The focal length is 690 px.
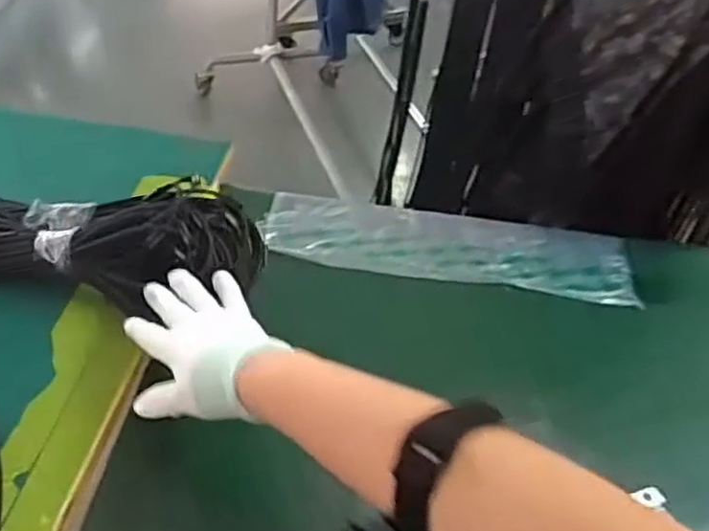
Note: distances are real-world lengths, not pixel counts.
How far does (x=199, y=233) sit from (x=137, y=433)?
0.574ft

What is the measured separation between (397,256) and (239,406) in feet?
1.03

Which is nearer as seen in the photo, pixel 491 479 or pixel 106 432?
pixel 491 479

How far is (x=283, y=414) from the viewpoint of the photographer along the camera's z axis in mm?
431

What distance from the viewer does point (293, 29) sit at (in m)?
2.51

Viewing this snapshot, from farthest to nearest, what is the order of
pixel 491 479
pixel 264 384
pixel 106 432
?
1. pixel 106 432
2. pixel 264 384
3. pixel 491 479

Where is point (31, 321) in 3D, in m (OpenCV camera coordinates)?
(-0.316, 0.057, 0.625)

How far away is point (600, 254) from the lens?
0.74 metres

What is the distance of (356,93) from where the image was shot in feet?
7.68

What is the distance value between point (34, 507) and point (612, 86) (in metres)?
0.60

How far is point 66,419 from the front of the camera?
0.52 meters

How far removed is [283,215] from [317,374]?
1.125 feet

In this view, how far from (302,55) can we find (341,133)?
33.1cm

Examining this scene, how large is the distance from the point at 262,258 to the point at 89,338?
168 mm

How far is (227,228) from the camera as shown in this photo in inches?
23.69

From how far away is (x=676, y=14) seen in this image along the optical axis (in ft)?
2.17

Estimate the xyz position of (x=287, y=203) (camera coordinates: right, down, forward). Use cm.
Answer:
(-7.7, -6.7, 75.3)

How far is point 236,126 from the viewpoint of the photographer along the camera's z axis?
2249mm

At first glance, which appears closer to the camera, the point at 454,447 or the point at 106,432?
the point at 454,447

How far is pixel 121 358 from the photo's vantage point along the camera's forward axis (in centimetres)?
55.7

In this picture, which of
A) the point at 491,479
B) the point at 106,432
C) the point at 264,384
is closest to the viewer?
the point at 491,479

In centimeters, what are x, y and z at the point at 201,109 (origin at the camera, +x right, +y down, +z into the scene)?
(-53.0, -53.5, 231.0)
